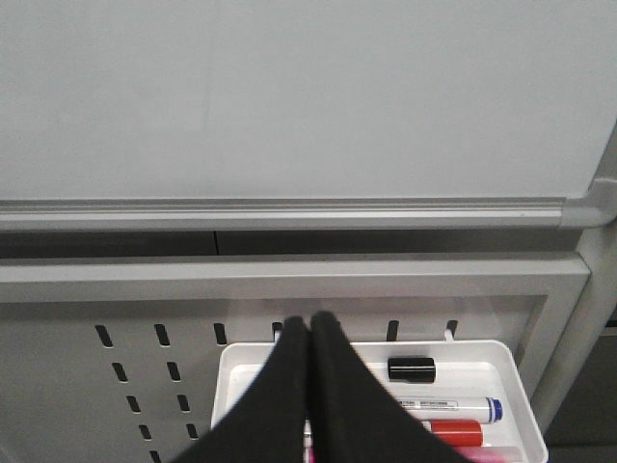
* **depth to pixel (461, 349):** 34 cm
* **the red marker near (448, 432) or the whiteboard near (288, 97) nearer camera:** the whiteboard
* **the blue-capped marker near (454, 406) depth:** 32 cm
